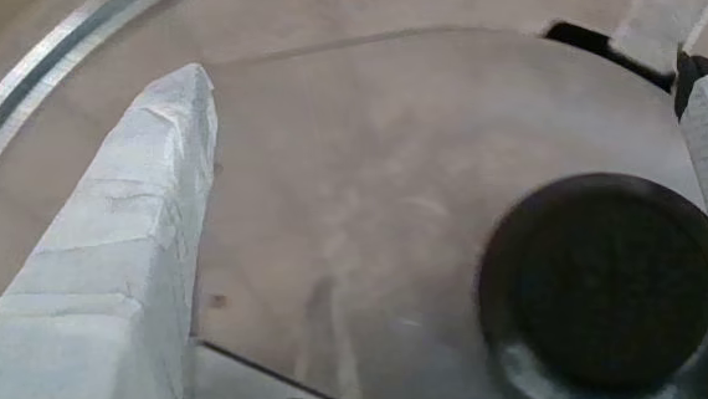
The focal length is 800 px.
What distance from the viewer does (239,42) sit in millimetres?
189

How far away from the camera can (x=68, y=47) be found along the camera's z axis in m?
0.19

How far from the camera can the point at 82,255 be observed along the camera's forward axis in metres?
0.09

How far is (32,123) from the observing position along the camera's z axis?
18.4cm

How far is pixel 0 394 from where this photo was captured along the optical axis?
0.236 ft

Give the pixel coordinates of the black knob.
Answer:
(610, 297)

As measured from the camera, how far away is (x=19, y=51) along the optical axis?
7.37 inches

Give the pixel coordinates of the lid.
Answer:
(383,167)
